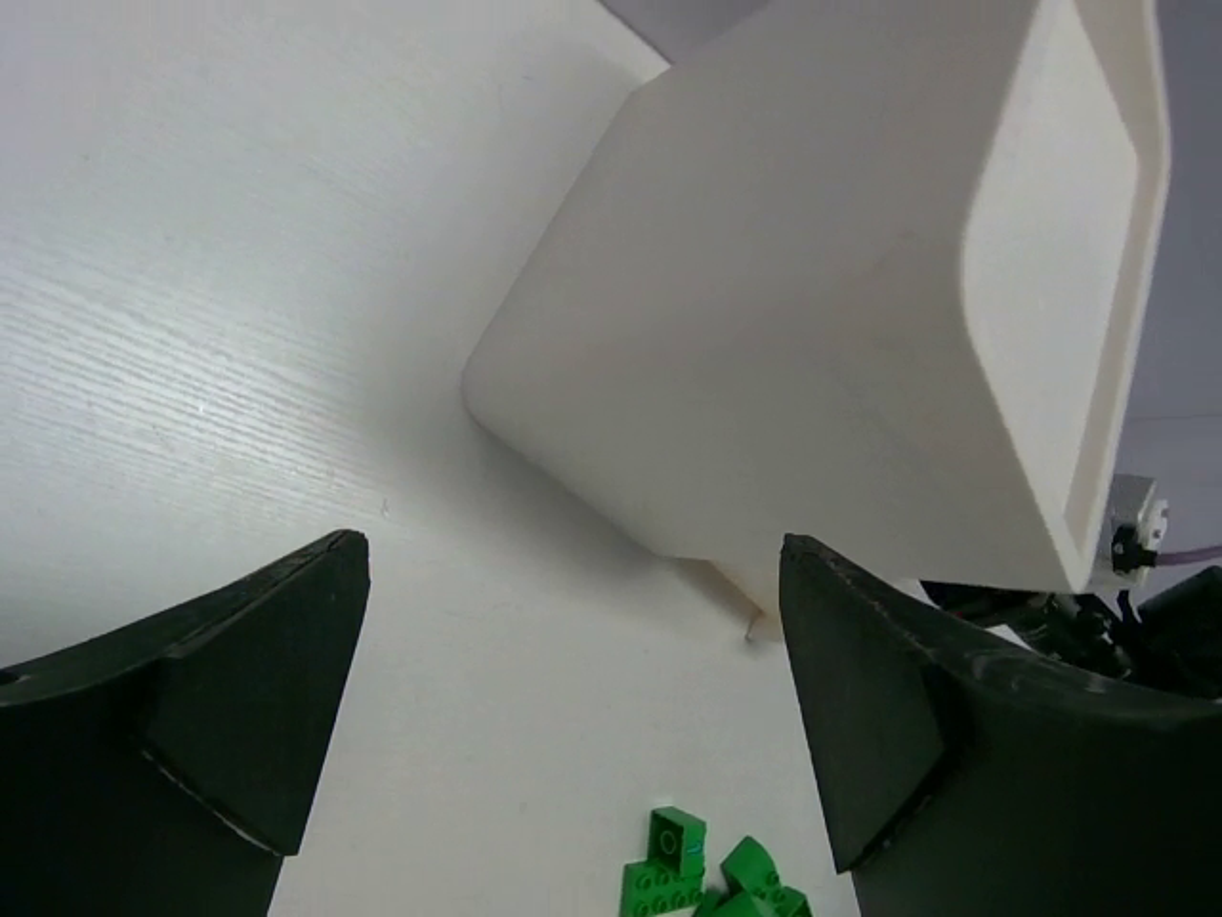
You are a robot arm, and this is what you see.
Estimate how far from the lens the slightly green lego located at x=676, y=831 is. ~0.471m
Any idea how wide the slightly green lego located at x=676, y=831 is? ~0.035m
